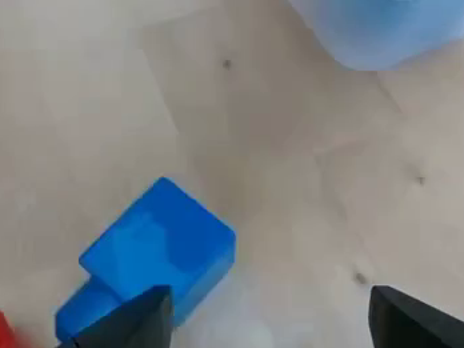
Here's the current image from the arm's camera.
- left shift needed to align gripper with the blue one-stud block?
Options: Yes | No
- Yes
